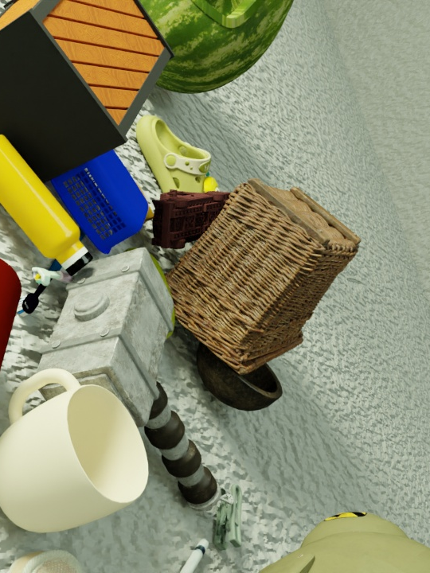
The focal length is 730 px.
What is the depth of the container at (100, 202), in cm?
80.9
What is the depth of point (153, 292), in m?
0.80
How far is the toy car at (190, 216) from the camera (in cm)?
94.6
